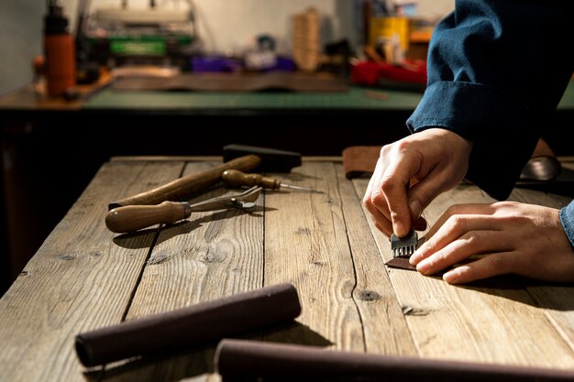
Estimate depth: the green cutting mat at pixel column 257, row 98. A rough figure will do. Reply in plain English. The range from the camera to the green cutting mat at pixel column 257, row 98 is 2.72 m.
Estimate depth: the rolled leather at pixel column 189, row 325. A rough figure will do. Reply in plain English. The range from the camera to the rolled leather at pixel column 189, row 325 is 1.22 m.
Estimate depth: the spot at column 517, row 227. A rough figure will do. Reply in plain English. The range from the camera to the spot at column 517, row 227 is 1.41 m.
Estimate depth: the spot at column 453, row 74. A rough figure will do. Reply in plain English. The range from the camera to the spot at column 453, row 74 is 1.66 m.
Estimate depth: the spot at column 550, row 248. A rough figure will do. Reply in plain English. The range from the camera to the spot at column 550, row 248 is 1.39 m.
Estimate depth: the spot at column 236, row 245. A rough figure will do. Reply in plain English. The range from the camera to the spot at column 236, row 245 is 1.50 m.
